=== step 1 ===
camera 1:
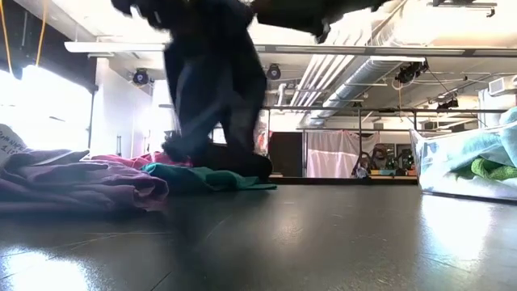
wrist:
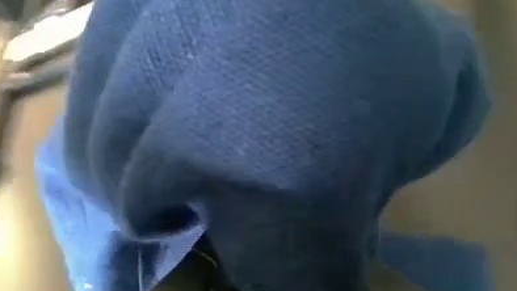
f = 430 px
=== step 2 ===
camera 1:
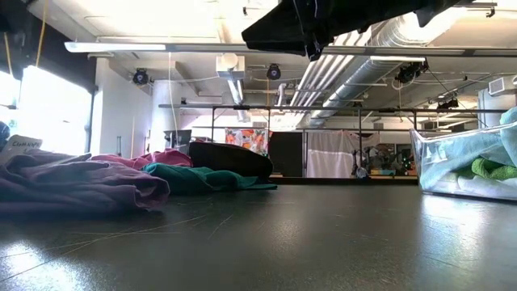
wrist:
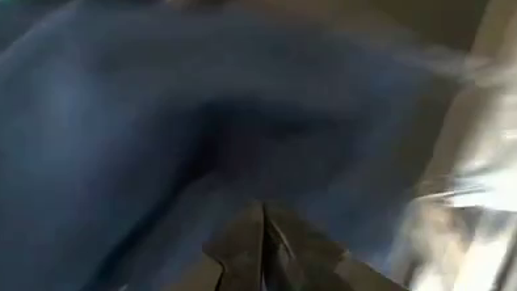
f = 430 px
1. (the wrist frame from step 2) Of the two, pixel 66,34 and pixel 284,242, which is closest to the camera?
Pixel 284,242.
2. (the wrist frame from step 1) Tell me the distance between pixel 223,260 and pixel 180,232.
1.6 centimetres.
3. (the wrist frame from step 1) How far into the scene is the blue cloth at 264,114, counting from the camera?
6.6 centimetres.
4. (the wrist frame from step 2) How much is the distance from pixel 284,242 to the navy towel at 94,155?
15.0 centimetres.
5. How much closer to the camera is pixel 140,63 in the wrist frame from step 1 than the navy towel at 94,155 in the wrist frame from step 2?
13.1 centimetres.
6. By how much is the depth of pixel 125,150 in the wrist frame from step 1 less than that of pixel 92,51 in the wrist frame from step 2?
12.2 centimetres.
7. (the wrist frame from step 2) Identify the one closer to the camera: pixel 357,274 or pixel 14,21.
Pixel 357,274.
